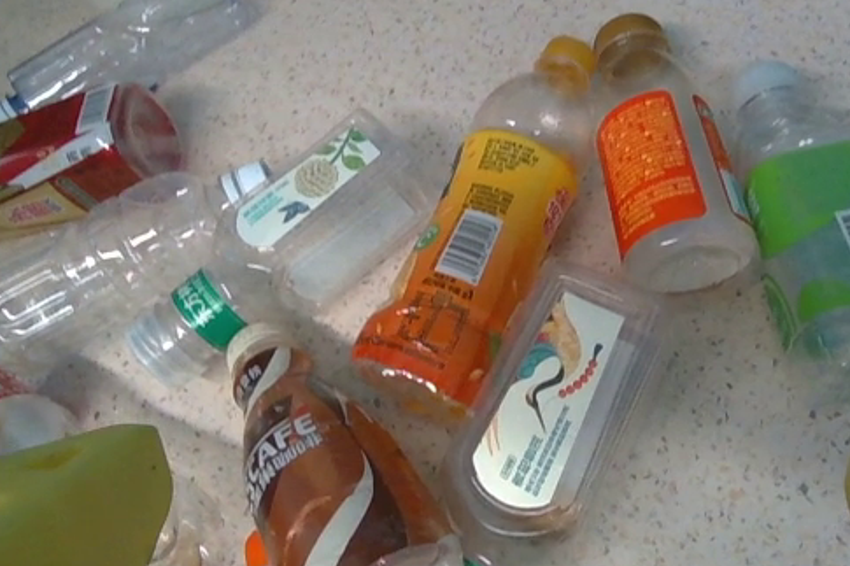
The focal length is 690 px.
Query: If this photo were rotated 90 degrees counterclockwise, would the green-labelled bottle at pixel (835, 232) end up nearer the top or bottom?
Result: Top
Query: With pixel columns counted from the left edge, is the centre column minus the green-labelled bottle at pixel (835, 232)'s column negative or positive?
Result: Negative
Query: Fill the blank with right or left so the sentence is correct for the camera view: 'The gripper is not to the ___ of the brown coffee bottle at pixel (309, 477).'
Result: Left
